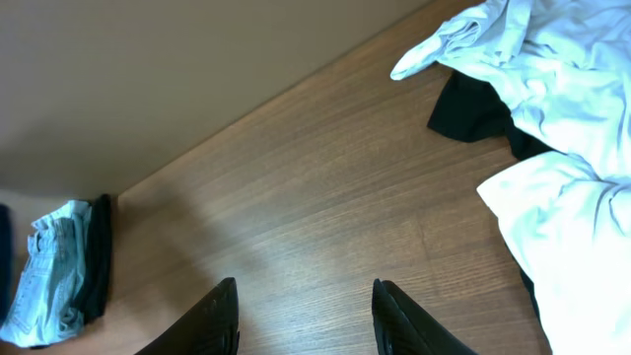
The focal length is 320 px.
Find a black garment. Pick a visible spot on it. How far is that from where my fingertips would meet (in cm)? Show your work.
Where the fingertips would meet: at (311, 294), depth ≈ 9.5 cm
Black garment: at (89, 302), depth ≈ 62.6 cm
Ahead = object depth − fingertip depth = 62.6 − 9.5 = 53.1 cm
Right of the fingertips ≈ -44.1 cm
Down from the fingertips ≈ 21.3 cm
Straight-line distance = √(ahead² + right² + down²) = √(53.1² + (-44.1)² + 21.3²) = 72.2 cm
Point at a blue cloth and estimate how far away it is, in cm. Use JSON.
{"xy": [44, 320], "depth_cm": 63.0}
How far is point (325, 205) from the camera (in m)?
0.452
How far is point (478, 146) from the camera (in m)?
0.371
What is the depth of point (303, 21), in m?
0.440
